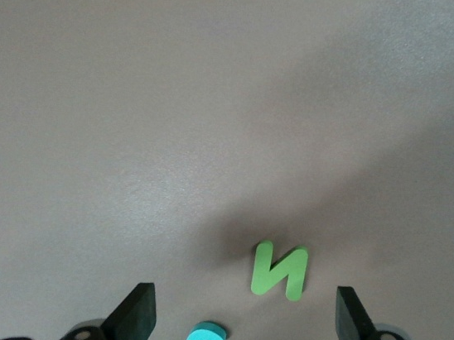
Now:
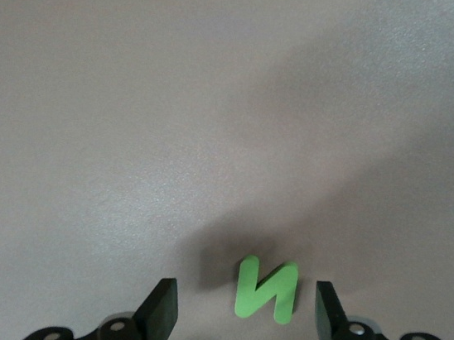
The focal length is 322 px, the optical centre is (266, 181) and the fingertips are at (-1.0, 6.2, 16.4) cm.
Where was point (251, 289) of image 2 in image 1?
[265, 270]
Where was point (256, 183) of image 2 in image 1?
[271, 175]
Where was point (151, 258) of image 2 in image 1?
[176, 241]
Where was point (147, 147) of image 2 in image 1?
[174, 143]
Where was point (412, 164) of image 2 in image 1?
[410, 160]
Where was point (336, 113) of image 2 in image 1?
[344, 114]
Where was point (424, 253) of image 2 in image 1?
[421, 240]
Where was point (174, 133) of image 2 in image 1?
[198, 130]
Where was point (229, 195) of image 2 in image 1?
[247, 186]
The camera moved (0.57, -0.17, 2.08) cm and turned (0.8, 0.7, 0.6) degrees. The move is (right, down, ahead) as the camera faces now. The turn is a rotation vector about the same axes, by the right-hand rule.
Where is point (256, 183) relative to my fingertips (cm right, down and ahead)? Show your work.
In image 1: (271, 175)
Lens distortion: small
With the camera's turn undone = (271, 175) rotated by (-0.8, -0.7, -0.6) degrees = (267, 179)
Shift in x = 267 - 256 = 11 px
Pixels from centre = 267 - 266 = 1 px
Depth = (focal length × move right - pixels from centre × move ahead) / shift = (322 × 0.57 - 1 × 2.08) / 11 = (183.54 - 2.08) / 11 = 181.46 / 11 = 16.5 cm
Right of the camera = (x - centre x) × depth / focal length = (256 - 266) × 16.5 / 322 = -0.5 cm
Down from the camera = (y - centre y) × depth / focal length = (183 - 181) × 16.5 / 322 = 0.1 cm
From the fingertips = (right, down, depth) - fingertips = (-0.5, 0.1, 16.5) - (-1.0, 6.2, 16.4) = (0.5, -6.1, 0.1) cm
Between the fingers? no
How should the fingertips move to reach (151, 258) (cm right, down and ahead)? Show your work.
In image 1: (176, 241)
Lens distortion: small
With the camera's turn undone = (176, 241) rotated by (-0.8, -0.7, -0.6) degrees = (172, 247)
Shift in x = 172 - 151 = 21 px
Pixels from centre = 172 - 266 = -94 px
Depth = (focal length × move right - pixels from centre × move ahead) / shift = (322 × 0.57 - (-94) × 2.08) / 21 = (183.54 - (-195.52)) / 21 = 379.06 / 21 = 18.1 cm
Right of the camera = (x - centre x) × depth / focal length = (151 - 266) × 18.1 / 322 = -6.5 cm
Down from the camera = (y - centre y) × depth / focal length = (258 - 181) × 18.1 / 322 = 4.3 cm
From the fingertips = (right, down, depth) - fingertips = (-6.5, 4.3, 18.1) - (-1.0, 6.2, 16.4) = (-5.5, -1.9, 1.7) cm
Between the fingers? no
